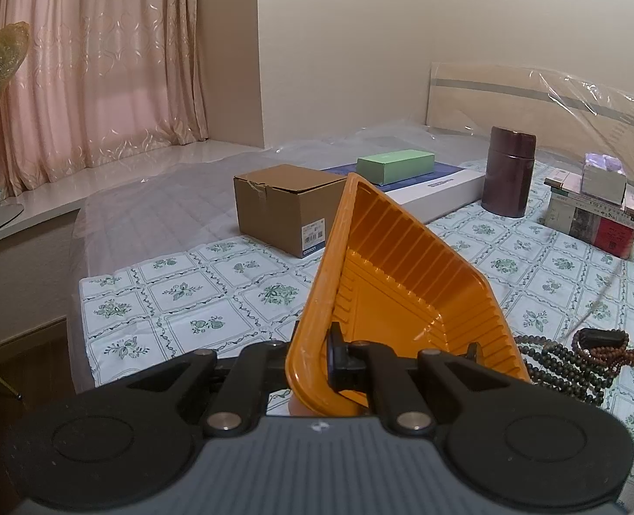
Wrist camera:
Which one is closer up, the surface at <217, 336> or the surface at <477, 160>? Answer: the surface at <217, 336>
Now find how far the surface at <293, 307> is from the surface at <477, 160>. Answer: 1051 mm
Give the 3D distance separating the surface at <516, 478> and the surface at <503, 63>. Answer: 2053 mm
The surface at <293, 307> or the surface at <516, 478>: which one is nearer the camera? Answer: the surface at <516, 478>
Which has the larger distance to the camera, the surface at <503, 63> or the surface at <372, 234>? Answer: the surface at <503, 63>
